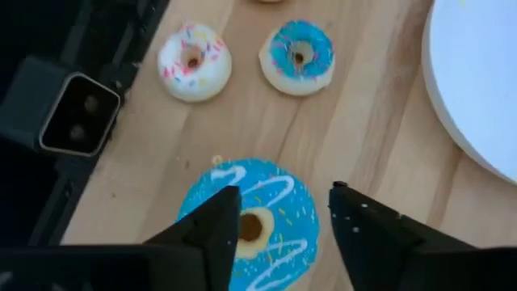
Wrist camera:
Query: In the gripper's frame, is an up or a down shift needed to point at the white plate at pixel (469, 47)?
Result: up
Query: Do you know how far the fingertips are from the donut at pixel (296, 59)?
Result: 9.0cm
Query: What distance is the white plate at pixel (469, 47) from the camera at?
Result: 17.0cm
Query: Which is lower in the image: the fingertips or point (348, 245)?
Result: point (348, 245)
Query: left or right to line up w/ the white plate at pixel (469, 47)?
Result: right
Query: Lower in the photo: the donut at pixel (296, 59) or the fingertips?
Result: the fingertips
